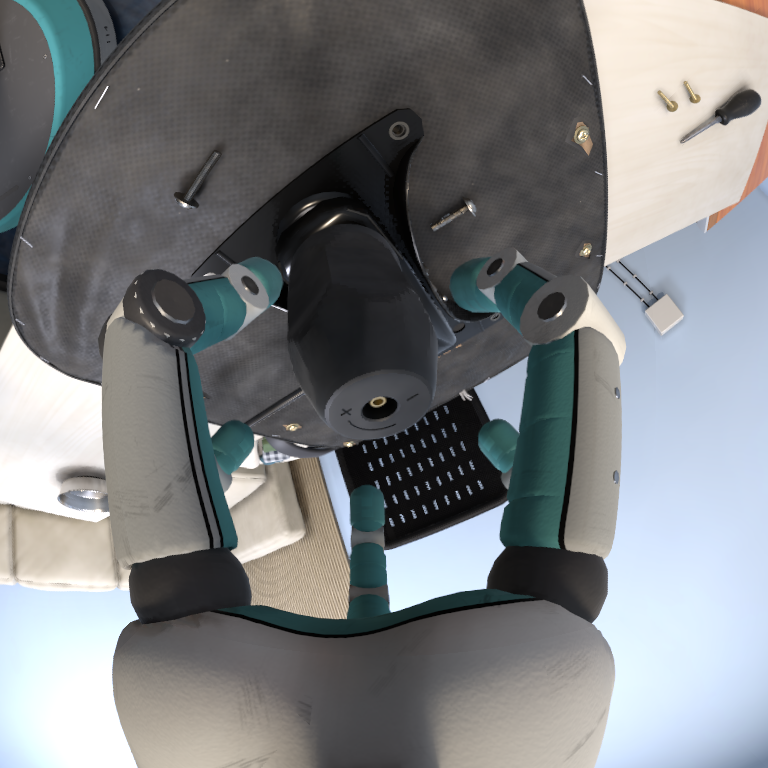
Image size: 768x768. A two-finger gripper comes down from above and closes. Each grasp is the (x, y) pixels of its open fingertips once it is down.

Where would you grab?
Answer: [[444, 201], [461, 218]]

